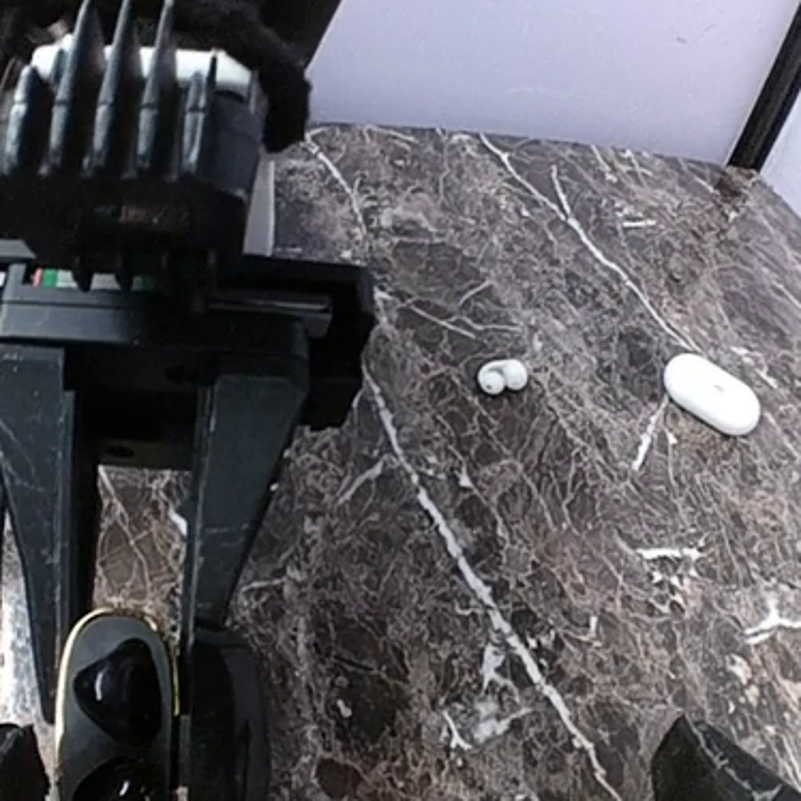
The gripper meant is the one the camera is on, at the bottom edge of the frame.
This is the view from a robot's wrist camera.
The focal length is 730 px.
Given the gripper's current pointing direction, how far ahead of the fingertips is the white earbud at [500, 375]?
30.5 cm
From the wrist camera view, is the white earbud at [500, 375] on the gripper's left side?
no
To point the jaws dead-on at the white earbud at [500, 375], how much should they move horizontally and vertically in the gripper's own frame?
right 8.2 cm, down 7.0 cm
